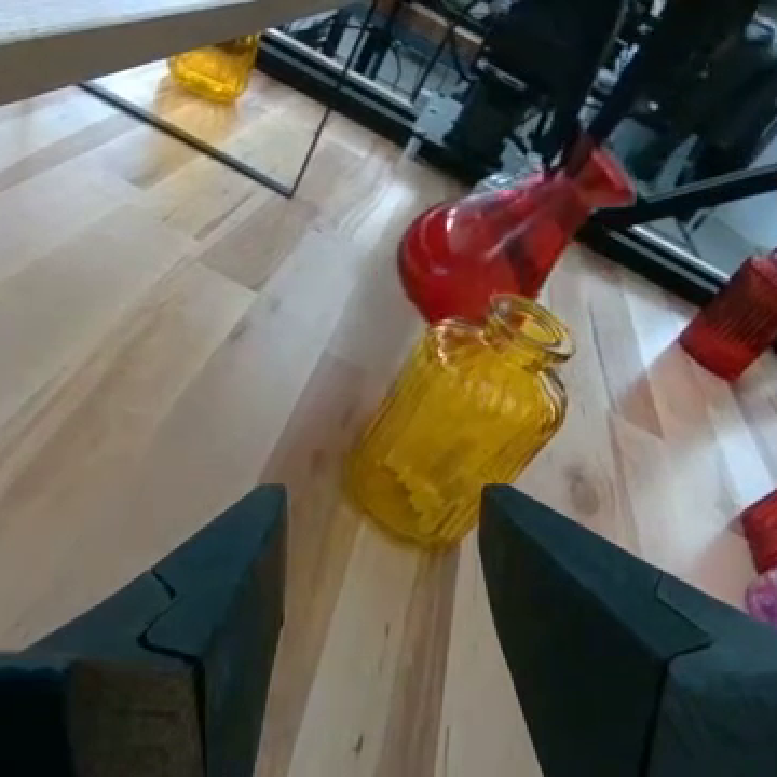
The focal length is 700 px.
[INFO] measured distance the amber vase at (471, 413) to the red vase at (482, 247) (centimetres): 8.8
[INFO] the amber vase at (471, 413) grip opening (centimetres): 5.7
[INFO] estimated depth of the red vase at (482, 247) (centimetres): 30.0
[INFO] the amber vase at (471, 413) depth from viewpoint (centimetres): 24.9
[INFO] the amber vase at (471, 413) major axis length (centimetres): 10.3
